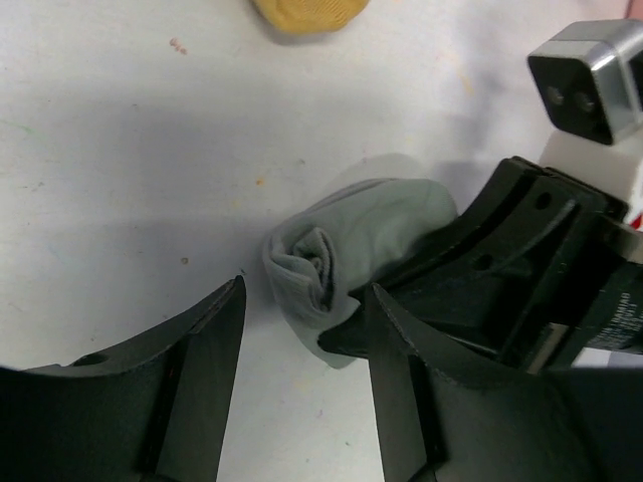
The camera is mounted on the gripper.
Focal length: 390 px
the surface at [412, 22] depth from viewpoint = 19 centimetres
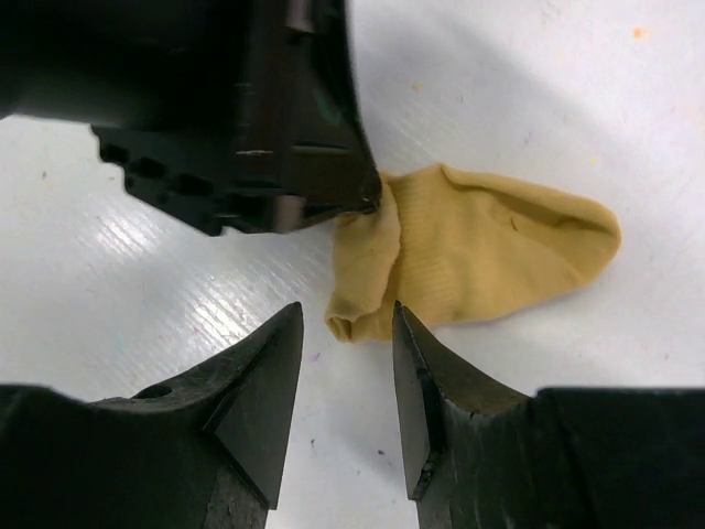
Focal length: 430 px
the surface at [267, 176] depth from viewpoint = 9 centimetres
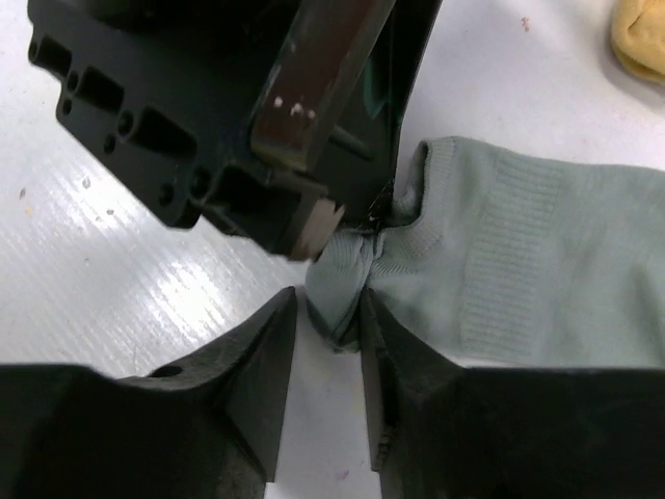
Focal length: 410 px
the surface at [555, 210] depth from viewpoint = 15 centimetres
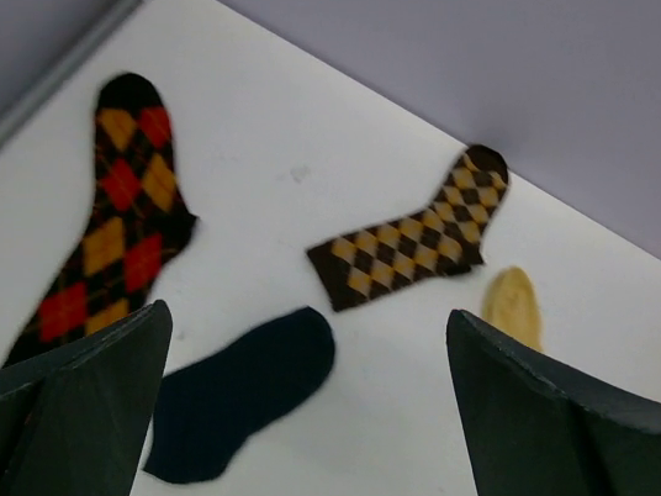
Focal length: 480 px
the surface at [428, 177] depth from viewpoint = 60 centimetres
